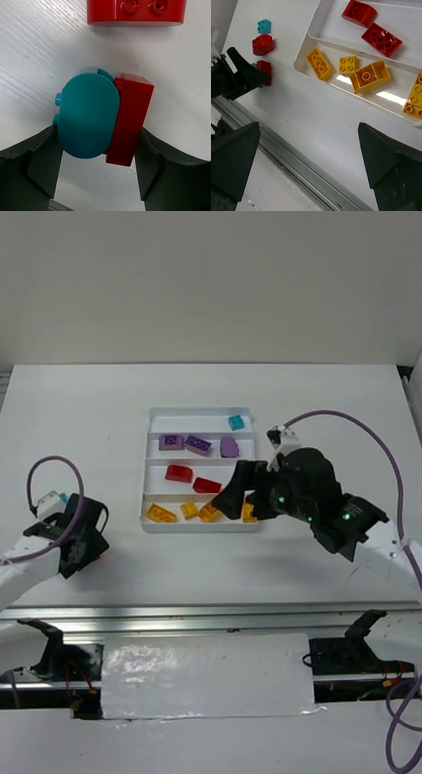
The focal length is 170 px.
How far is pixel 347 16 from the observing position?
325 mm

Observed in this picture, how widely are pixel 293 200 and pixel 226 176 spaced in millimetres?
343

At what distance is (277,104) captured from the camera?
1.459 ft

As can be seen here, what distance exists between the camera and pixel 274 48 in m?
0.47

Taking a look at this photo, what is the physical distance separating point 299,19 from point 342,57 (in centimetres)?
18.1

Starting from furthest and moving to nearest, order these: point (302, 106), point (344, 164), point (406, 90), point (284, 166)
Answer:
point (284, 166) → point (302, 106) → point (344, 164) → point (406, 90)

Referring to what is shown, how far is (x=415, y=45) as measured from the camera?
277 mm

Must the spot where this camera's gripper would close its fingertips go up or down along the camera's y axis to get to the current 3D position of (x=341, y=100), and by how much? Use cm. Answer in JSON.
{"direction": "up", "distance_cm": 2.9}

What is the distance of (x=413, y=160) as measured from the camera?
0.07 meters

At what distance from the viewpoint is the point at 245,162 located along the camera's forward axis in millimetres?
120

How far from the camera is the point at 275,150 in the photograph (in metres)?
0.45

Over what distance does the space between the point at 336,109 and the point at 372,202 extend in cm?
17.9

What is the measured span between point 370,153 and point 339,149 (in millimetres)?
232

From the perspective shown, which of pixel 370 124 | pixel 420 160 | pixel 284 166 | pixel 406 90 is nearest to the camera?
pixel 420 160

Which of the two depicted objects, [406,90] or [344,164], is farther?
[344,164]

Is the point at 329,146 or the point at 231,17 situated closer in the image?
the point at 329,146

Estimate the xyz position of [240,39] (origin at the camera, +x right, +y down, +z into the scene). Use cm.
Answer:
(-25.1, -22.0, 56.2)

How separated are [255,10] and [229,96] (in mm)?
307

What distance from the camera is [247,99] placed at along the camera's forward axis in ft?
1.69

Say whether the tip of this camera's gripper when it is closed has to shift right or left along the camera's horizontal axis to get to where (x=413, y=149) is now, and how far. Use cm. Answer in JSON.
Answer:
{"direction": "right", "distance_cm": 5.8}

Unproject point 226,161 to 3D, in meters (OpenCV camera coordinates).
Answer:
(-0.050, 0.031, 0.094)

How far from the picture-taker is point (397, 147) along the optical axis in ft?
0.30

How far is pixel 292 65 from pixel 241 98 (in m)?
0.22

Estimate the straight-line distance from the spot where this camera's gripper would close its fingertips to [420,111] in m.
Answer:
0.19

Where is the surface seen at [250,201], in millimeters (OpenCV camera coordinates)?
(-185, 268, 477)

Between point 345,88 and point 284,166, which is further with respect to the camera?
point 284,166

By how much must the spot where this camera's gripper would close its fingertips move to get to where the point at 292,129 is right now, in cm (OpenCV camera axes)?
(-5.0, 4.0, 26.2)
